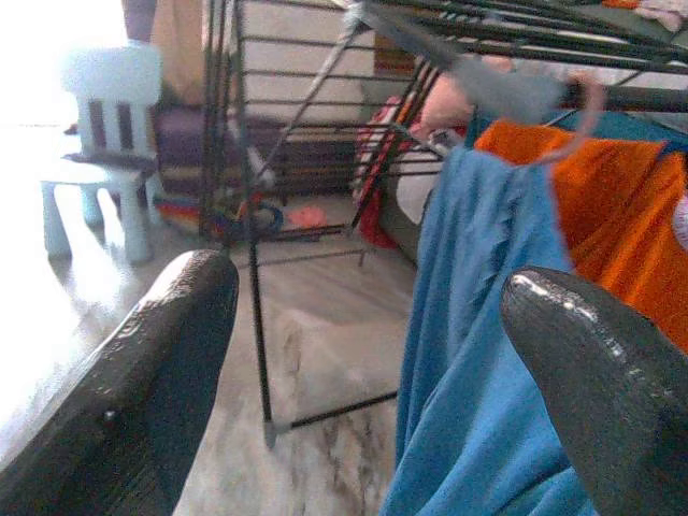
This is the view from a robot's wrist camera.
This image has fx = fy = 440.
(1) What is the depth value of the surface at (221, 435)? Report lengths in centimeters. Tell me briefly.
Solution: The range from the camera to the surface at (221, 435) is 89.7 cm.
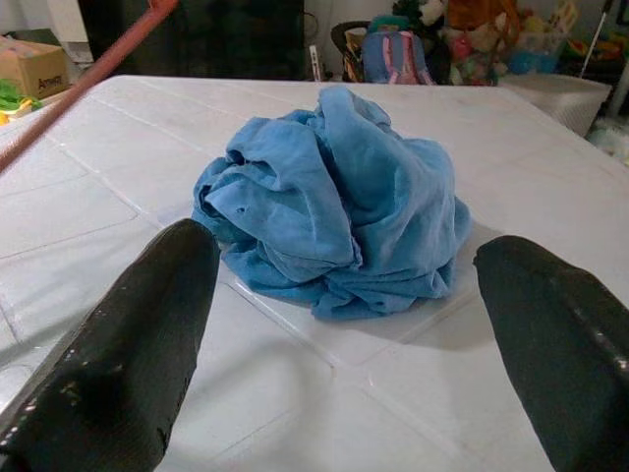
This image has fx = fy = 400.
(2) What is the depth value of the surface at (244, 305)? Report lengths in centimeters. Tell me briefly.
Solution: The range from the camera to the surface at (244, 305) is 23.2 cm.
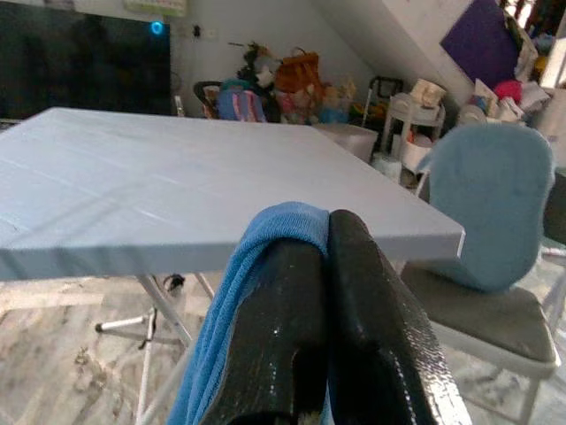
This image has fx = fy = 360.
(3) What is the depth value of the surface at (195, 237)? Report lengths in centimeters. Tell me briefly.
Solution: The range from the camera to the surface at (195, 237) is 38.6 cm.
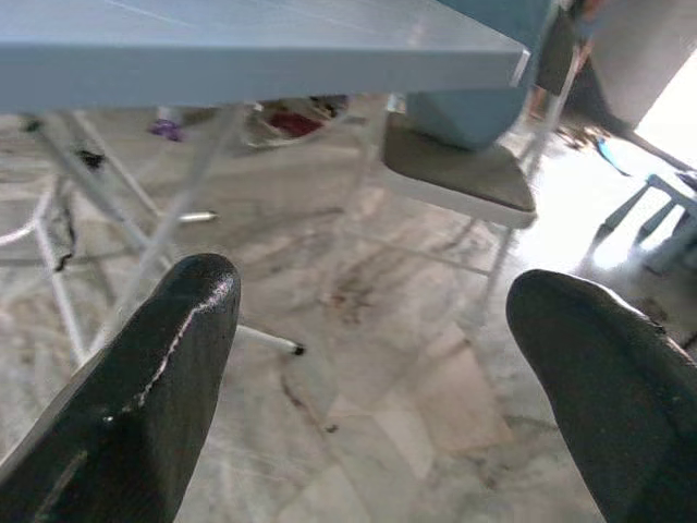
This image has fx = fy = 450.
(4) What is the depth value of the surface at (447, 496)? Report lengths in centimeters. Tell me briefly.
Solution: The range from the camera to the surface at (447, 496) is 83.9 cm.
